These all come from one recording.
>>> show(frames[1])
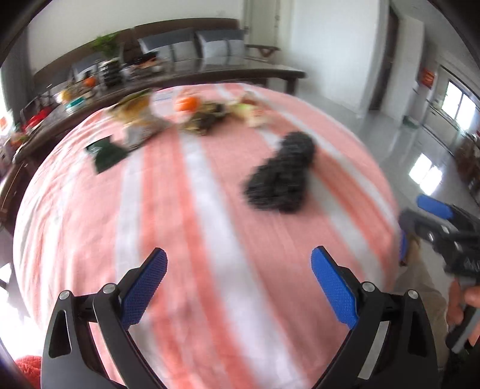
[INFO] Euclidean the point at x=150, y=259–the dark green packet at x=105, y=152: 207 millimeters
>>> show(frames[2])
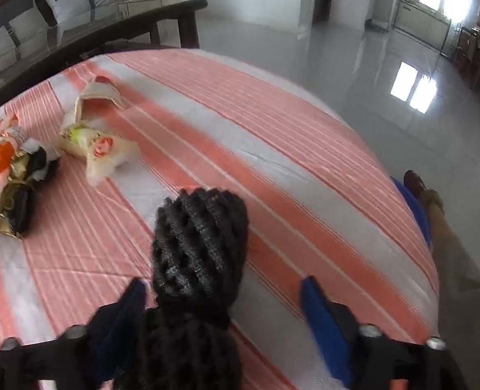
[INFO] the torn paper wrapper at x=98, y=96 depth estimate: 204 millimeters
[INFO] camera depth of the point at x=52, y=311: 103 millimeters
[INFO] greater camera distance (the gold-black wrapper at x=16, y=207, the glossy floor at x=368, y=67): the glossy floor
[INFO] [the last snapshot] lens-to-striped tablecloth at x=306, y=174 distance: 175 millimeters
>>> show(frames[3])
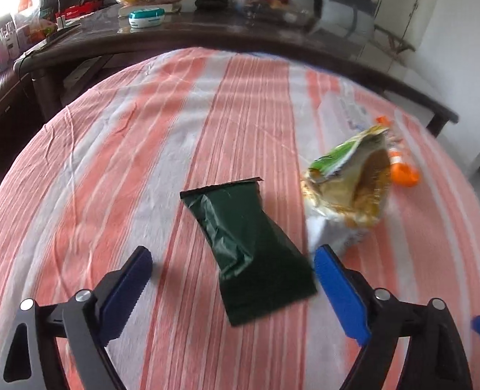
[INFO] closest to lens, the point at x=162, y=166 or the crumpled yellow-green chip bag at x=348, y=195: the crumpled yellow-green chip bag at x=348, y=195
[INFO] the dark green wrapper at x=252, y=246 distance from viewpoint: 116 millimeters
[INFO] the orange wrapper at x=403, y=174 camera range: 166 millimeters
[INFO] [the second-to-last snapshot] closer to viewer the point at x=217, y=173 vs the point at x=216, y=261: the point at x=216, y=261
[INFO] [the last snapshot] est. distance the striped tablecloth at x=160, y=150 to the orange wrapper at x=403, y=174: 214 millimeters
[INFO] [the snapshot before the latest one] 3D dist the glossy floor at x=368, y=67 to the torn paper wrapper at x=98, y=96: 2072 millimeters
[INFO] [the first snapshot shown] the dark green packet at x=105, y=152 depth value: 203 millimeters
